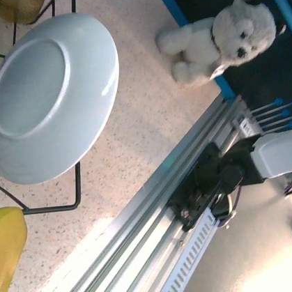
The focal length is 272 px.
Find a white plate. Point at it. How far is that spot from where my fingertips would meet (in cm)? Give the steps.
Where the fingertips would meet: at (159, 223), depth ~ 9.3 cm
White plate: at (50, 97), depth ~ 25.7 cm
Ahead = object depth - fingertip depth = 25.7 - 9.3 = 16.4 cm
Right of the fingertips ~ -10.1 cm
Down from the fingertips ~ -6.0 cm
Total distance = sqrt(ahead**2 + right**2 + down**2) = sqrt(16.4**2 + (-10.1)**2 + (-6.0)**2) = 20.2 cm
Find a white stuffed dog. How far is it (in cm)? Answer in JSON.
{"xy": [221, 37], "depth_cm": 50.5}
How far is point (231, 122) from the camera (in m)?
0.690
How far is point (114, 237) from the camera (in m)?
0.396
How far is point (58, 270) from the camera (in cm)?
33.6
